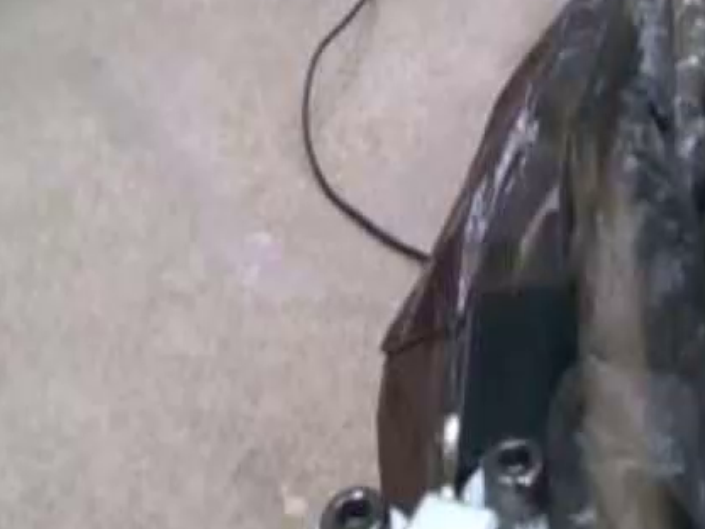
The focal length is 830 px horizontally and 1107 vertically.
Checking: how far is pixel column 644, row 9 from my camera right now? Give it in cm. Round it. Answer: 12
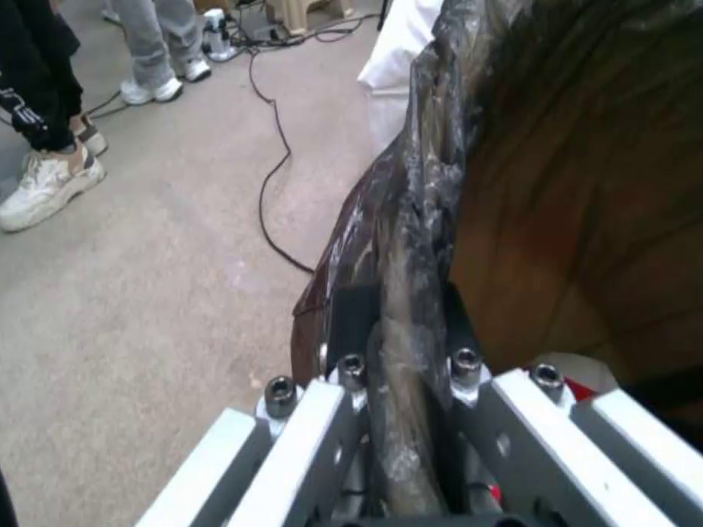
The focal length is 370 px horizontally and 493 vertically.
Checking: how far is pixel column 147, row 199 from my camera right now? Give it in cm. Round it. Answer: 109
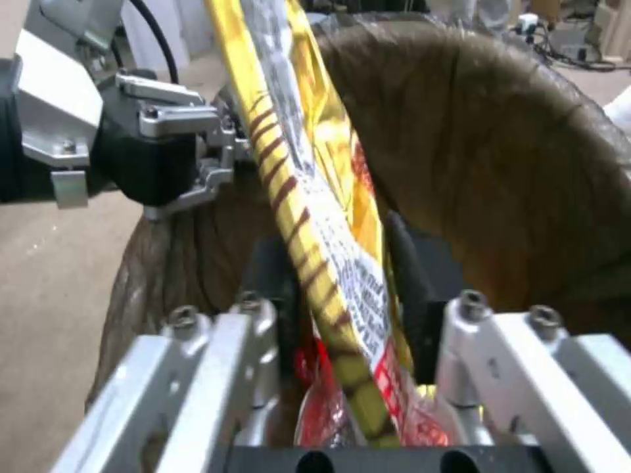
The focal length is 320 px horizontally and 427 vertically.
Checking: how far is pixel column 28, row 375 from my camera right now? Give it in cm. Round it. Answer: 68
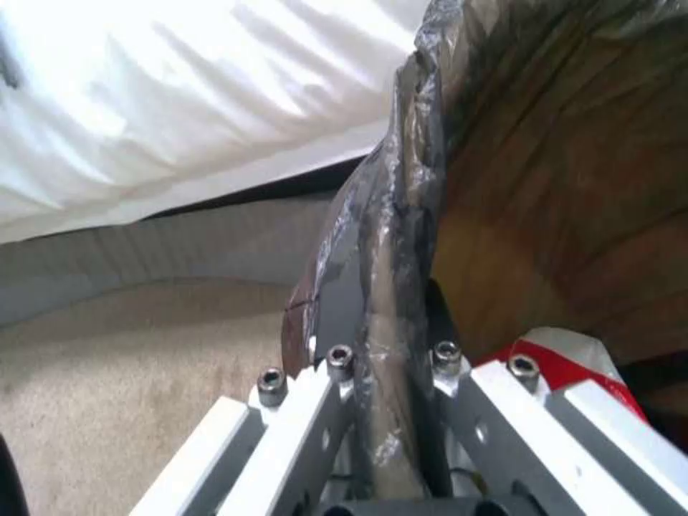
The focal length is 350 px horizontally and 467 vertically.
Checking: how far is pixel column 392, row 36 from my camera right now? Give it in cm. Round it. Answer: 41
